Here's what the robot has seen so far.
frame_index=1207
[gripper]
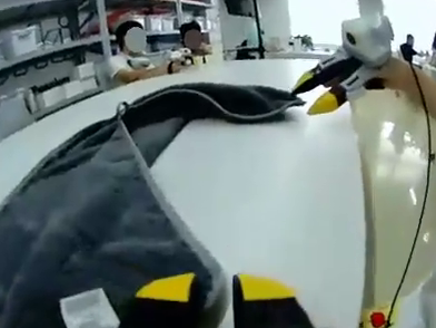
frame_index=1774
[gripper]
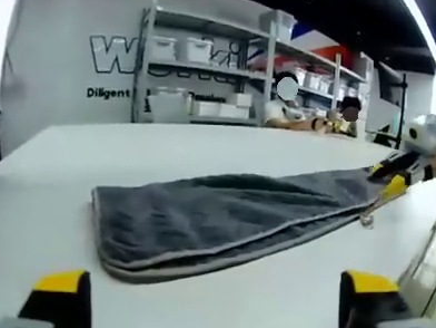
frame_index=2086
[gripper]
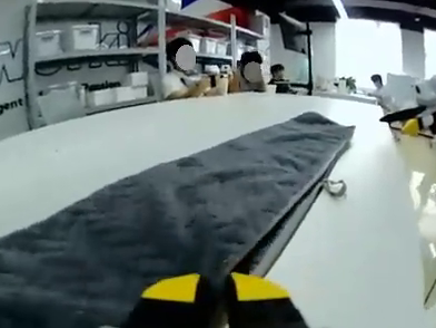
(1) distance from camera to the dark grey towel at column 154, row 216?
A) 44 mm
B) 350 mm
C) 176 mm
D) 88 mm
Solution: C
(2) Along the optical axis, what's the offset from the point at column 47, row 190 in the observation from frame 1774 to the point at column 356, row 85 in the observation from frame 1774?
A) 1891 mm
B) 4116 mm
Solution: B
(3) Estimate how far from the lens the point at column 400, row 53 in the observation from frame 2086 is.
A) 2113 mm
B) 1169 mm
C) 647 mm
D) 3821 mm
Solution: D
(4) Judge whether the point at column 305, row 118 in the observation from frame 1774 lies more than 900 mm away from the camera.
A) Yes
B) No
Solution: A
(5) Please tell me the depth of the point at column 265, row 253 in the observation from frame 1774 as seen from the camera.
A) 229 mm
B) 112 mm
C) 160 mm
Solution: A
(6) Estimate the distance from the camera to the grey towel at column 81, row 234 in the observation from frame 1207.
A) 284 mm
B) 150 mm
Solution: B
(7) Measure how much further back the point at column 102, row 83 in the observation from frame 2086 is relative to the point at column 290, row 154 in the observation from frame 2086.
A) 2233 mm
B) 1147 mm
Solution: A
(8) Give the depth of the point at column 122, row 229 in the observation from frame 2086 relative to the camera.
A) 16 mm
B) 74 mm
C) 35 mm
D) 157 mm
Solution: D
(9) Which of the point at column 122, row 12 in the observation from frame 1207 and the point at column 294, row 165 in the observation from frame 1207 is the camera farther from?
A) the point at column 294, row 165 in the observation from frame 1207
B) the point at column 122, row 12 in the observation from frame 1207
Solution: B
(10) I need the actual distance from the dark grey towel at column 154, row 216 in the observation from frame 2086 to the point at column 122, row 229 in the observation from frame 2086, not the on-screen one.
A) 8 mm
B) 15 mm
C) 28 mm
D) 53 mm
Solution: C
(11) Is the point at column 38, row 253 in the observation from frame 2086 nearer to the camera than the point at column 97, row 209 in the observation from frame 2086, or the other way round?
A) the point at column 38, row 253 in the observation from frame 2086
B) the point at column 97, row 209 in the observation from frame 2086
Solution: A
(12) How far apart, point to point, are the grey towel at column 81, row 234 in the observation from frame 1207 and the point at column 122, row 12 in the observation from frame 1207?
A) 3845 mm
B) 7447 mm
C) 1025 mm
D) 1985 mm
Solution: A
